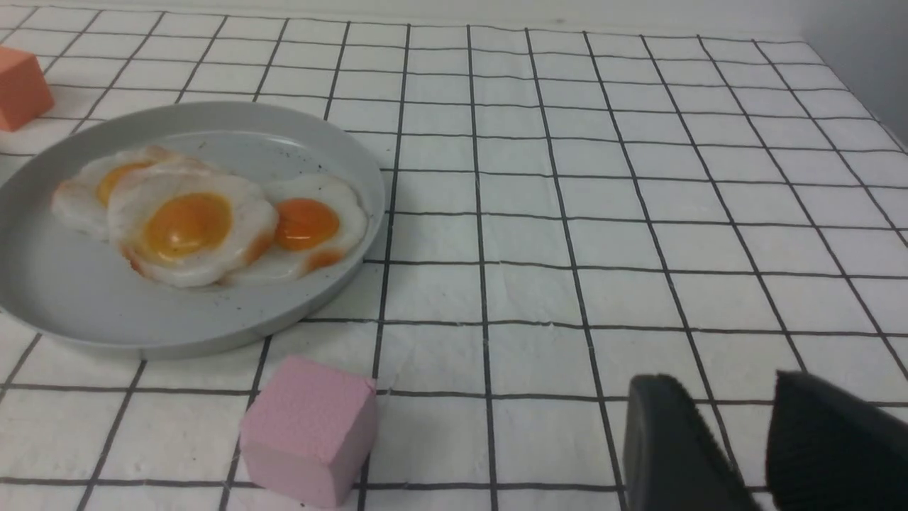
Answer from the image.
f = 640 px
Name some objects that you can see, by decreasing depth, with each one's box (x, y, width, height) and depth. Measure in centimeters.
1. orange block: [0, 46, 54, 85]; 38.3 cm
2. fried egg: [221, 174, 147, 111]; 32.8 cm
3. fried egg: [51, 145, 162, 96]; 32.3 cm
4. fried egg: [107, 167, 171, 121]; 30.0 cm
5. gray plate: [0, 102, 385, 256]; 29.5 cm
6. pink cube: [240, 356, 137, 151]; 21.1 cm

